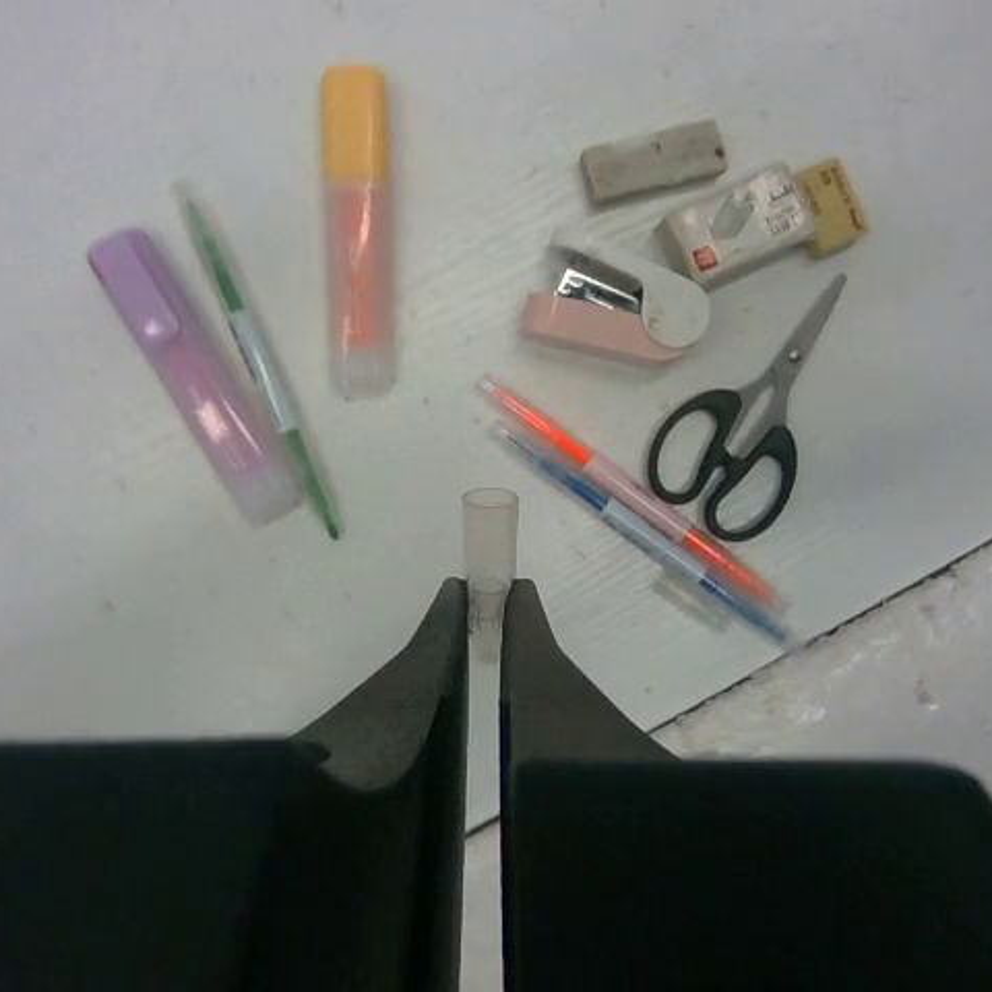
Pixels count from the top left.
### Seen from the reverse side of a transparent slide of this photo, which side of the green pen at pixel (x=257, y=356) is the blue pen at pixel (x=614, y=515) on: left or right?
left

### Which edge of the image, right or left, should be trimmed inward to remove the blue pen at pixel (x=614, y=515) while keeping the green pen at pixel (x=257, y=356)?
right

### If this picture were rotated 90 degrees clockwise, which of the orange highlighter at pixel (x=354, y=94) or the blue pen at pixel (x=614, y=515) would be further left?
the blue pen

